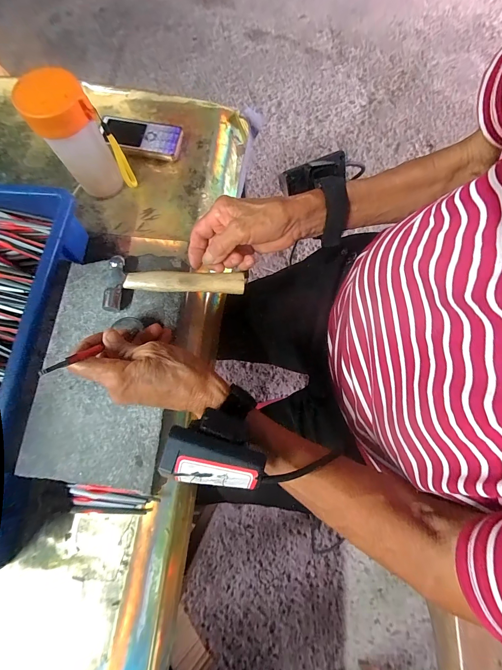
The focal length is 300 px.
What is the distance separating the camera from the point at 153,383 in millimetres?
227

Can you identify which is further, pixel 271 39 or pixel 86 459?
pixel 271 39

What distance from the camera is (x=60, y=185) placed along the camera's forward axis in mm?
444

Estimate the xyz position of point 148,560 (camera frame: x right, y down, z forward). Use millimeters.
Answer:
(-109, 239, 317)

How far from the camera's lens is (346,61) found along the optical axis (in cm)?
125.7

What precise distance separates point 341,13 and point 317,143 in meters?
0.760

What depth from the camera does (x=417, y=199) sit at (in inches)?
12.00

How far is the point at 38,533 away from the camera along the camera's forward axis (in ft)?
1.042

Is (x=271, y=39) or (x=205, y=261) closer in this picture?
(x=205, y=261)

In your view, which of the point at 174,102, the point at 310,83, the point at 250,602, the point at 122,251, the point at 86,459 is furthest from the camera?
the point at 310,83

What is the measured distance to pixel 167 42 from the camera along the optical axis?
50.82 inches

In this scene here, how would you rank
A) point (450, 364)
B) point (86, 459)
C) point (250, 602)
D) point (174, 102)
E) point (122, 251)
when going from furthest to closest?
point (250, 602) > point (174, 102) > point (122, 251) > point (86, 459) > point (450, 364)

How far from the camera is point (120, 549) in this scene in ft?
1.019

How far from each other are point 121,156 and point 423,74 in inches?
57.71

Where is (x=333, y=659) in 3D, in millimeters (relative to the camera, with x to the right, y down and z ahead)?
(190, 747, 687)

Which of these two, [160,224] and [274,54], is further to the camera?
[274,54]

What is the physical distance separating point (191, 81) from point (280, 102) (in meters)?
0.384

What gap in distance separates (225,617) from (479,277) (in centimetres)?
92.6

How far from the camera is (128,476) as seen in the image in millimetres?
281

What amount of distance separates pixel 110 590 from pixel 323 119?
1.469 meters

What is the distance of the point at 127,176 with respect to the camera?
418 mm

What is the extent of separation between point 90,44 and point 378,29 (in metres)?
1.242

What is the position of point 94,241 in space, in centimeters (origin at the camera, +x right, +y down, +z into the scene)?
(-21.8, -13.1, 41.6)
